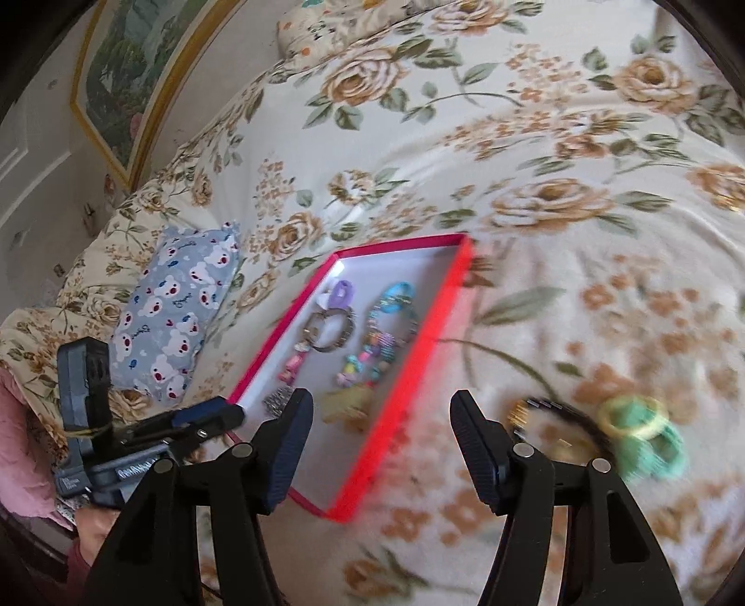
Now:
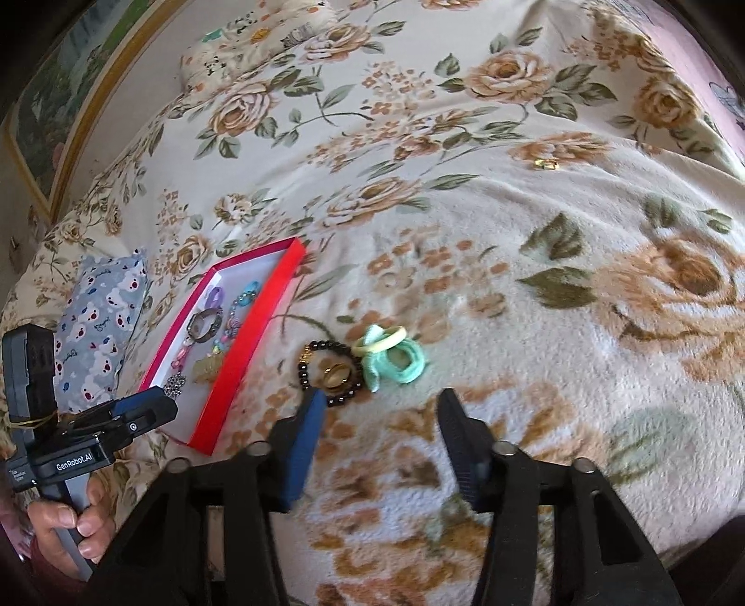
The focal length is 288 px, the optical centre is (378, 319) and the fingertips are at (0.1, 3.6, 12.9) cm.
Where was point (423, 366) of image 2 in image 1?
[686, 460]
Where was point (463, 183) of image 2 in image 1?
[663, 208]
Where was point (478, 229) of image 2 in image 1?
[699, 277]
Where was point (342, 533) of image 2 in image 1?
out of view
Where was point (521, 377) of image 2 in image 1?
out of view
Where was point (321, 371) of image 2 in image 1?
[544, 442]
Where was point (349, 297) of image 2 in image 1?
[564, 336]
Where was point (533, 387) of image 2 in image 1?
out of view
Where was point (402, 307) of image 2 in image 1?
[640, 367]
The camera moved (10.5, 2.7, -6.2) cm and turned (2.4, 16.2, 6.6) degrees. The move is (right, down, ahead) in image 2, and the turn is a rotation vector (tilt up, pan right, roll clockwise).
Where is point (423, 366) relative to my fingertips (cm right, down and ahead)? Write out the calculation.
Same point in image 1: (686, 460)
Lens distortion: too large to triangulate
Estimated depth ≈ 16.5 cm
Right of the camera = (x - centre x) * depth / focal length = (423 - 378) * 16.5 / 288 = 2.6 cm
Down from the camera = (y - centre y) * depth / focal length = (366 - 319) * 16.5 / 288 = 2.7 cm
From the fingertips = (right, down, depth) - fingertips = (2.6, 2.7, 16.5) - (0.1, 3.6, 12.9) = (2.5, -0.9, 3.6) cm
Would closing now pinch that exact spot? no
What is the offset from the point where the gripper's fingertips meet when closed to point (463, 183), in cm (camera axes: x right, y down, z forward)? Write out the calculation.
Same point in image 1: (663, 208)
Lens distortion: too large to triangulate
Estimated depth ≈ 28.4 cm
Right of the camera ≈ 9.5 cm
Down from the camera ≈ -15.1 cm
From the fingertips = (right, down, depth) - fingertips = (9.5, -15.1, 28.4) - (0.1, 3.6, 12.9) = (9.4, -18.7, 15.5) cm
Would closing now pinch that exact spot? no
